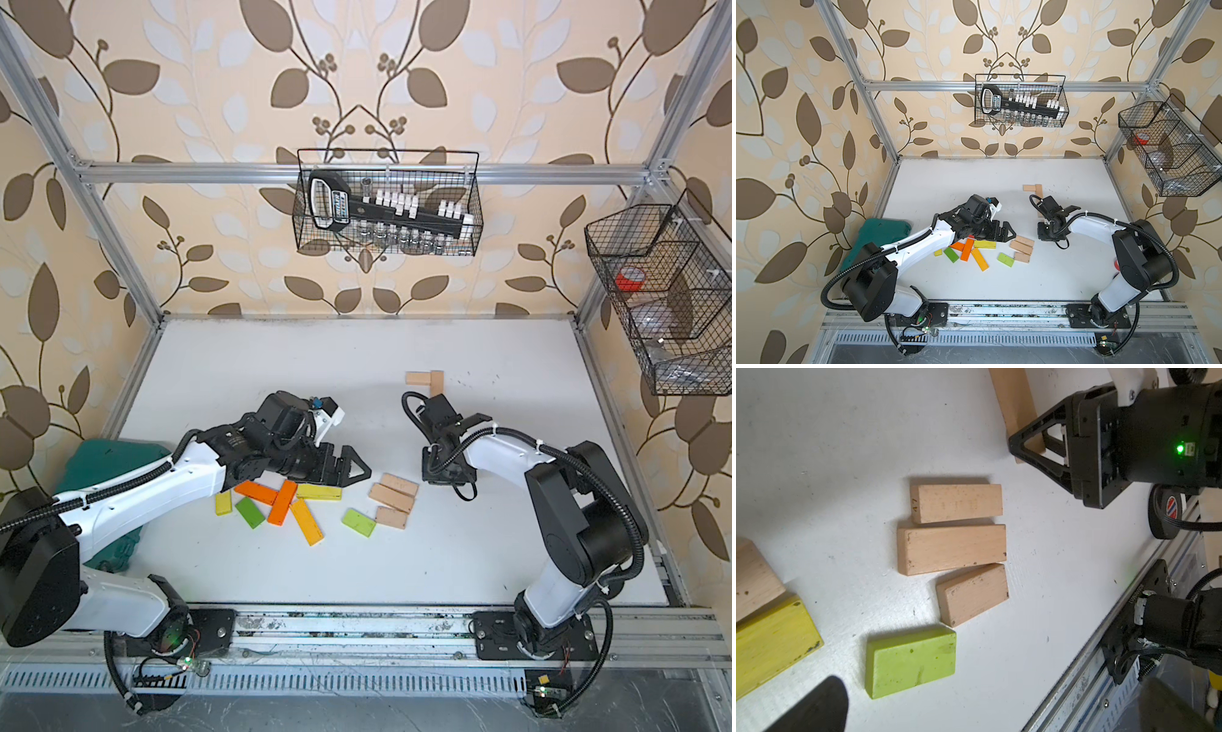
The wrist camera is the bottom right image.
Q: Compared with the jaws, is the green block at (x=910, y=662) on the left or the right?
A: Left, I think.
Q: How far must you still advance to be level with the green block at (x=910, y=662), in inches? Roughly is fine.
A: 3 in ahead.
